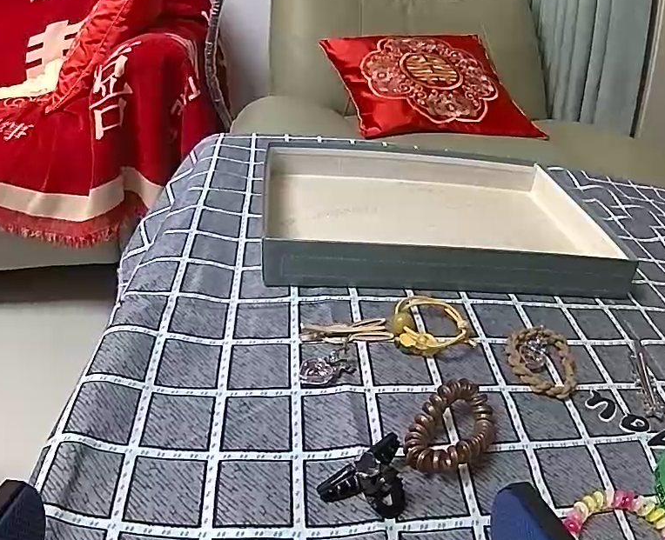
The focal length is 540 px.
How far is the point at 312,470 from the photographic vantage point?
23.2cm

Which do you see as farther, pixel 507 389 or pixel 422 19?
pixel 422 19

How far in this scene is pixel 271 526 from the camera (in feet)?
0.67

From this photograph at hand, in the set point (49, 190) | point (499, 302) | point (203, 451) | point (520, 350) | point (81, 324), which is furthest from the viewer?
point (81, 324)

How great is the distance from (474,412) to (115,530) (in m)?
0.18

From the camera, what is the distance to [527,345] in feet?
1.05

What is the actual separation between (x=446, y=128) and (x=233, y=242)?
764 mm

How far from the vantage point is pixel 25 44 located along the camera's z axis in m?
1.30

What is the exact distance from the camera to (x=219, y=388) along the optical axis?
274 millimetres

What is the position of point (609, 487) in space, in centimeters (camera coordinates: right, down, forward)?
(14.4, 10.4, 23.0)

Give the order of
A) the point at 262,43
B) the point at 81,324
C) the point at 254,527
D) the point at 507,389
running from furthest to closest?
the point at 262,43 > the point at 81,324 > the point at 507,389 > the point at 254,527

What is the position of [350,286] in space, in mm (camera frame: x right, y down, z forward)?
(12, 11, 364)

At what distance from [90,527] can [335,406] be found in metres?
0.13

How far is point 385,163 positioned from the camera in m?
0.54

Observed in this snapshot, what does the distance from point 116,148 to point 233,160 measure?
50.0 centimetres

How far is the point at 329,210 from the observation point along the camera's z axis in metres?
0.46

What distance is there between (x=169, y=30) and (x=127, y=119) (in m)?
0.43

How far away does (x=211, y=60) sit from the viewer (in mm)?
967

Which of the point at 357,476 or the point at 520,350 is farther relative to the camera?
the point at 520,350

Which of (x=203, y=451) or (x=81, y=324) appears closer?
(x=203, y=451)

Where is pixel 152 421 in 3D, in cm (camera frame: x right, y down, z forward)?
(-8.8, 7.4, 24.8)

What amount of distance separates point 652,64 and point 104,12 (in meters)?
1.39

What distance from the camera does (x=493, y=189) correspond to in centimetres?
55.5
